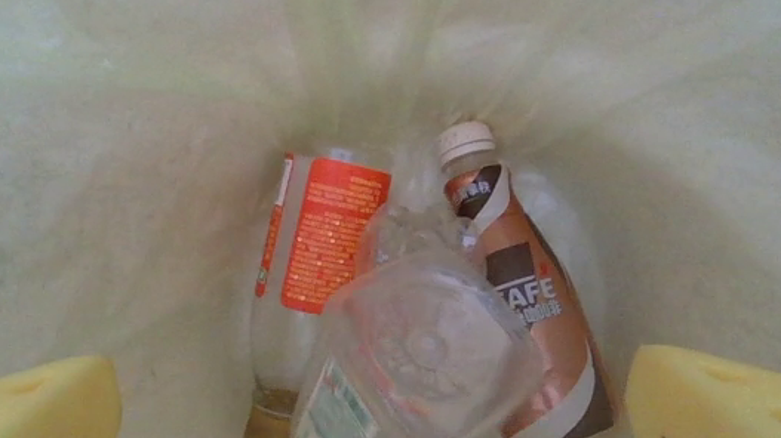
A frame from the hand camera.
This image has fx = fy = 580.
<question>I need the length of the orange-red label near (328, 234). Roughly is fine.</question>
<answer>7 cm</answer>
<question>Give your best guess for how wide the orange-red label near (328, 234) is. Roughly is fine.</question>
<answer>3 cm</answer>
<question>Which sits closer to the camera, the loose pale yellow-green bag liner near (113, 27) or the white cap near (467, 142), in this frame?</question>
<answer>The loose pale yellow-green bag liner</answer>
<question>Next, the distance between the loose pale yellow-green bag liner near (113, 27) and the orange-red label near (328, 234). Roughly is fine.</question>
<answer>16 cm</answer>
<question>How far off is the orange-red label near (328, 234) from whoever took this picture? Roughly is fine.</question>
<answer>28 cm</answer>
